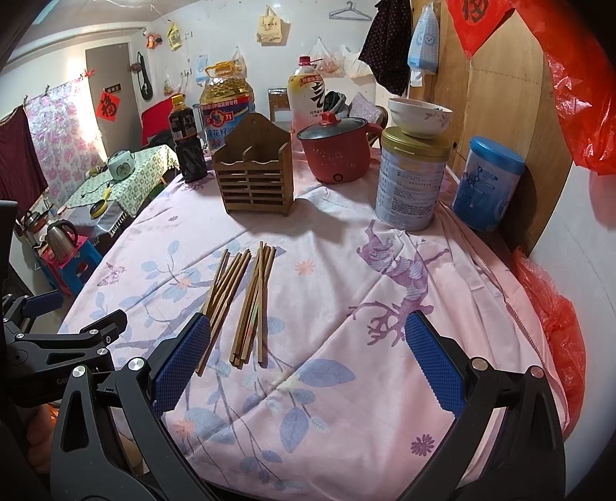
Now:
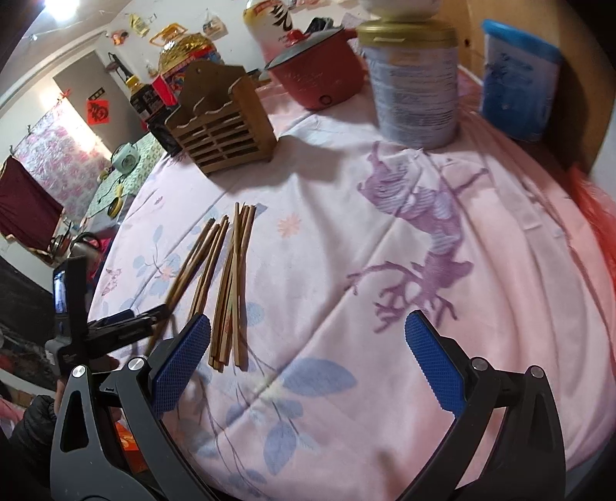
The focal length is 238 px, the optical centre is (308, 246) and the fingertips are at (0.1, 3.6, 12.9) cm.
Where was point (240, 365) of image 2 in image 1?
[262, 363]
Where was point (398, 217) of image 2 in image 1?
[384, 274]
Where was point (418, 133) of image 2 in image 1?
[404, 218]
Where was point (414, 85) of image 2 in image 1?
[411, 185]
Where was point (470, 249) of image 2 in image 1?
[432, 298]
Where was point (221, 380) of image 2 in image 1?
[240, 375]
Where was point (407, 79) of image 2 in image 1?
[407, 180]
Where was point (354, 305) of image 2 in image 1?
[353, 326]
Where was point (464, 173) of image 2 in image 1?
[433, 250]
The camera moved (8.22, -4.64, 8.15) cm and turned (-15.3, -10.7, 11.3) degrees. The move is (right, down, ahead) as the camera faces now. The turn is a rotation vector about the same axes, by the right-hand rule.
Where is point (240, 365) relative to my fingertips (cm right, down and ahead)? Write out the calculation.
In image 1: (262, 363)
Lens distortion: too large to triangulate
Depth ~ 20.5 cm
Right of the camera ~ -6.7 cm
Down from the camera ~ 11.7 cm
Offset = (right, down, depth) - fingertips = (-6.7, 11.7, 20.5) - (0.1, 3.6, 12.9) = (-6.8, 8.1, 7.6) cm
Would closing now pinch that exact spot? no
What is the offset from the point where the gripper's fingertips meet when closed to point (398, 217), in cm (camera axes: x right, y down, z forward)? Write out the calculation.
In image 1: (384, 274)
Lens distortion: small
Without the rotation = (384, 274) rotated by (15.3, 10.7, -11.3) degrees = (436, 188)
Disparity in x = 436 - 398 = 38 px
Pixels from centre = 436 - 308 = 128 px
Depth = (focal length * move right - pixels from centre * move ahead) / disparity = (238 * 8.22 - 128 * 8.15) / 38 = (1956.36 - 1043.2) / 38 = 913.16 / 38 = 24.0 cm
Right of the camera ~ 9.6 cm
Down from the camera ~ -3.1 cm
Offset = (right, down, depth) - fingertips = (9.6, -3.1, 24.0) - (0.1, 3.6, 12.9) = (9.5, -6.7, 11.1) cm
Would closing now pinch that exact spot? no
